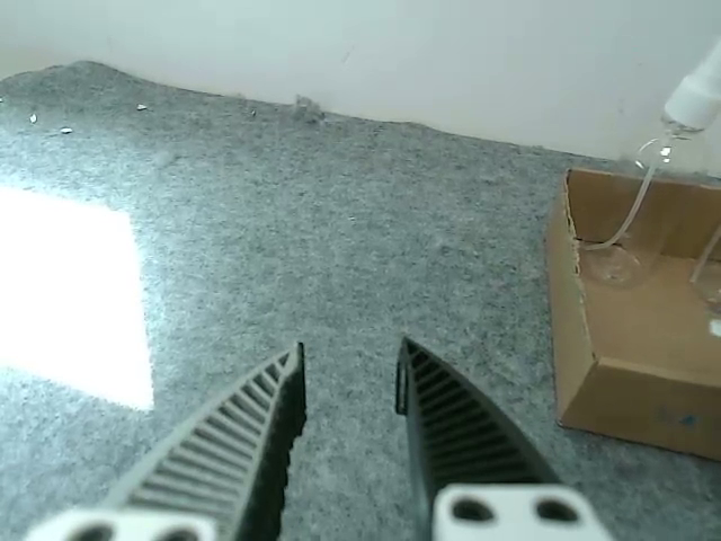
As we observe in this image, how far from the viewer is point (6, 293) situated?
335 mm

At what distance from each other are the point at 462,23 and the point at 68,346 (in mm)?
411

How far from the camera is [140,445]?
10.30 inches

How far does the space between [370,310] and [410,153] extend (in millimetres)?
194

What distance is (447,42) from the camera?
47.7 centimetres

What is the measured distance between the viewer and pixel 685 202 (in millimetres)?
342

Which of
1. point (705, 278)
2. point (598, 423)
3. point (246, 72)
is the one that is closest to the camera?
point (598, 423)

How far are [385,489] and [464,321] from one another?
126 mm

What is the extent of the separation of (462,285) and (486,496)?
0.28 meters

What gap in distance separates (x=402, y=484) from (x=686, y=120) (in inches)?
9.90

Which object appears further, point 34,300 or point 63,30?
point 63,30

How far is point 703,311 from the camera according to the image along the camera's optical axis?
34.6 cm

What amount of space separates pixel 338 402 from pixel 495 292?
141 millimetres

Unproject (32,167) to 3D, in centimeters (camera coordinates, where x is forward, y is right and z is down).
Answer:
(44.5, -28.6, -9.4)

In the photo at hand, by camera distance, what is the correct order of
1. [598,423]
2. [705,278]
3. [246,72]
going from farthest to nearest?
[246,72] → [705,278] → [598,423]

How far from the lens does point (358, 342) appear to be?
1.042 feet

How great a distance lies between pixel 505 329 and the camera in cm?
33.2

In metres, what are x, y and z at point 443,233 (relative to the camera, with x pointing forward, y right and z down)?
(0.396, 0.065, -0.032)

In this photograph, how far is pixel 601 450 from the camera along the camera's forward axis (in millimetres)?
267

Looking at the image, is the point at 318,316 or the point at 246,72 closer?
the point at 318,316

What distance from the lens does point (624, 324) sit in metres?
0.34

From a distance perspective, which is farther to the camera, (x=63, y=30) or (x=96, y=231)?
(x=63, y=30)

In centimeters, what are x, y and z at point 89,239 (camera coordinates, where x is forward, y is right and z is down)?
(37.4, -19.8, -2.6)
